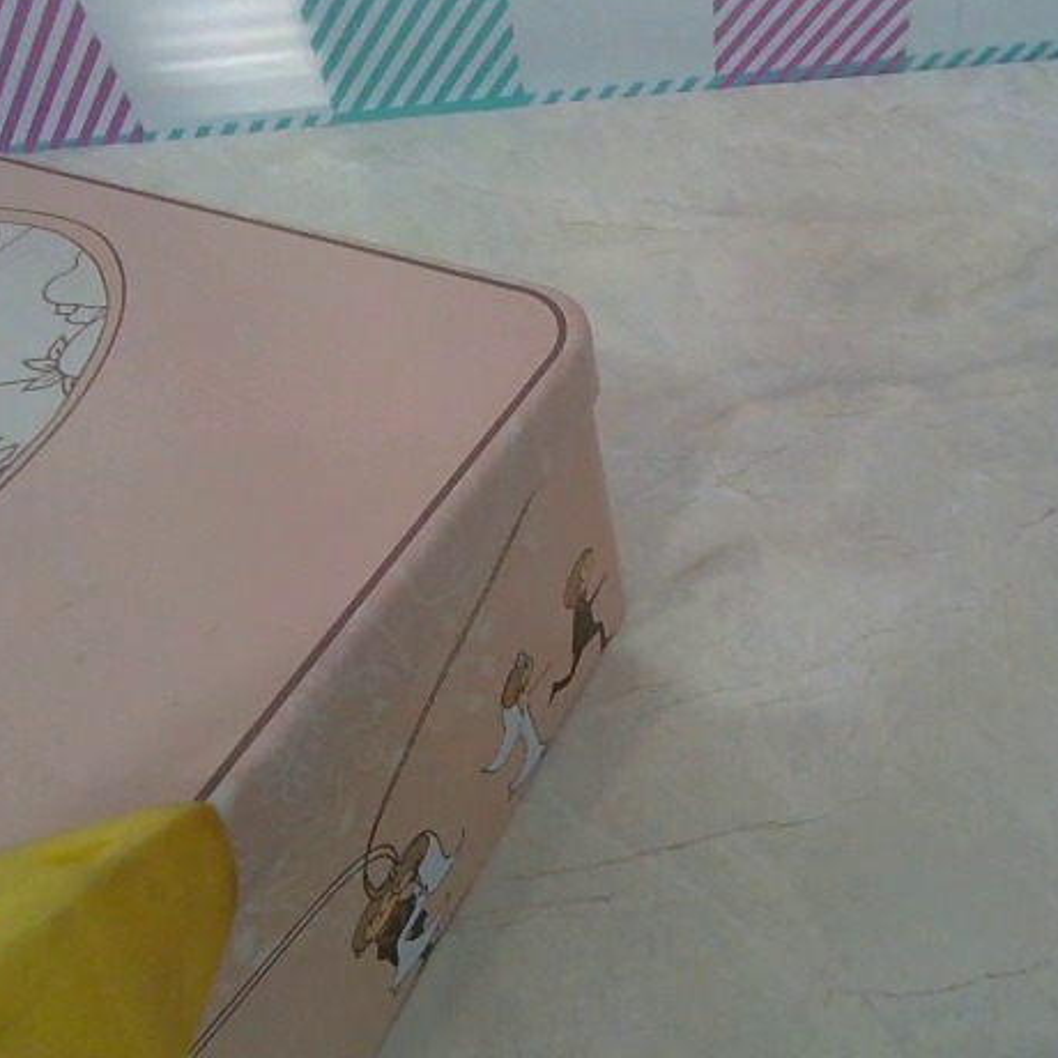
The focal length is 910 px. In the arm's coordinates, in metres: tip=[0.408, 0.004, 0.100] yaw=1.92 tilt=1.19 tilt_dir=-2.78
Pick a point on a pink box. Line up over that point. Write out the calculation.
Pink box: pixel (279, 564)
Spot straight below the gripper: (701, 1040)
Error right in the image ≈ -0.054 m
Error up in the image ≈ 0.040 m
Image right, in the arm's axes = (cos(yaw), sin(yaw)) = (cos(1.92), sin(1.92)) = (-0.342, 0.940)
Image up, in the arm's axes = (-sin(yaw), cos(yaw)) = (-0.940, -0.342)
Move = error right · image right + error up · image up = -0.054 · (-0.342, 0.940) + 0.040 · (-0.940, -0.342) = (-0.019, -0.064) m
Goal = tip + move = (0.408, 0.004) + (-0.019, -0.064) = (0.389, -0.060) m
Length of the move = √((-0.019)² + (-0.064)²) = 0.067 m
Lined up already (within 0.02 m)? 0.067 ≥ 0.02, so no
